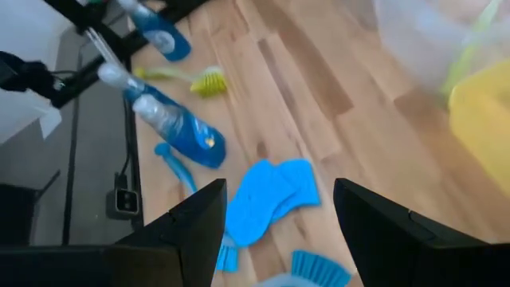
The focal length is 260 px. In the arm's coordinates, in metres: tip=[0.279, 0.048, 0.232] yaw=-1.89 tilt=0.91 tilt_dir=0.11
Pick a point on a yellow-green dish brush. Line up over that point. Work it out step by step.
Yellow-green dish brush: at (208, 82)
Where the gripper would land: (366, 238)
Offset right in the image ≈ -0.227 m
Offset up in the image ≈ 0.278 m
Image right, in the arm's axes = (cos(yaw), sin(yaw)) = (cos(-1.89), sin(-1.89)) = (-0.314, -0.949)
Image up, in the arm's axes = (-sin(yaw), cos(yaw)) = (0.949, -0.314)
Move = offset right × image right + offset up × image up = -0.227 × (-0.314, -0.949) + 0.278 × (0.949, -0.314) = (0.335, 0.128) m
New position = tip + move = (0.279, 0.048) + (0.335, 0.128) = (0.614, 0.176) m
Distance to move = √(0.335² + 0.128²) = 0.359 m
Already lined up (within 0.02 m)? 0.359 ≥ 0.02, so no
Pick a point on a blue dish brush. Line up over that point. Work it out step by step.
Blue dish brush: at (315, 272)
Where the gripper would land: (366, 238)
Offset right in the image ≈ -0.058 m
Offset up in the image ≈ -0.037 m
Image right, in the arm's axes = (cos(yaw), sin(yaw)) = (cos(-1.89), sin(-1.89)) = (-0.314, -0.949)
Image up, in the arm's axes = (-sin(yaw), cos(yaw)) = (0.949, -0.314)
Move = offset right × image right + offset up × image up = -0.058 × (-0.314, -0.949) + (-0.037) × (0.949, -0.314) = (-0.017, 0.067) m
New position = tip + move = (0.279, 0.048) + (-0.017, 0.067) = (0.262, 0.115) m
Distance to move = √((-0.017)² + 0.067²) = 0.069 m
Already lined up (within 0.02 m)? 0.069 ≥ 0.02, so no
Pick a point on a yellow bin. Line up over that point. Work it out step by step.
Yellow bin: at (479, 102)
Where the gripper would land: (366, 238)
Offset right in the image ≈ 0.153 m
Offset up in the image ≈ 0.149 m
Image right, in the arm's axes = (cos(yaw), sin(yaw)) = (cos(-1.89), sin(-1.89)) = (-0.314, -0.949)
Image up, in the arm's axes = (-sin(yaw), cos(yaw)) = (0.949, -0.314)
Move = offset right × image right + offset up × image up = 0.153 × (-0.314, -0.949) + 0.149 × (0.949, -0.314) = (0.093, -0.192) m
New position = tip + move = (0.279, 0.048) + (0.093, -0.192) = (0.372, -0.144) m
Distance to move = √(0.093² + (-0.192)²) = 0.213 m
Already lined up (within 0.02 m)? 0.213 ≥ 0.02, so no
